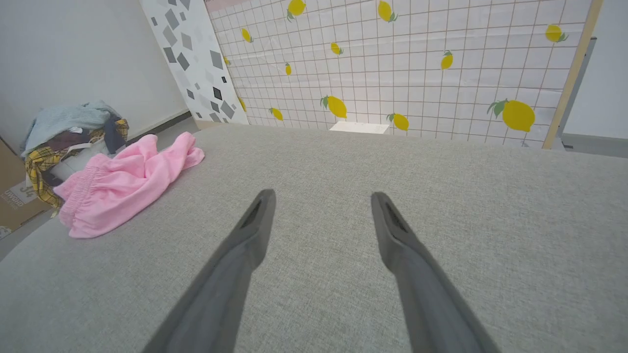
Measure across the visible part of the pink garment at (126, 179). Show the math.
Actual span ~ 7.9 cm
Edge pixels: (111, 159), (146, 206)
Span in the image = sqrt((146 - 111)**2 + (206 - 159)**2) = 59 px
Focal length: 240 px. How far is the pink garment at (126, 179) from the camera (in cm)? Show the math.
Distance from the camera = focal length * actual span / span in the image = 240 * 7.9 / 59 = 32.1 cm
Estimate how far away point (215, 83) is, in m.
1.27
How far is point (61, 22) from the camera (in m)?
1.29
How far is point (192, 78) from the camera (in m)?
1.36
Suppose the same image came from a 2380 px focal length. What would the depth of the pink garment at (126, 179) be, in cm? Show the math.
Distance from the camera = focal length * actual span / span in the image = 2380 * 7.9 / 59 = 318.7 cm
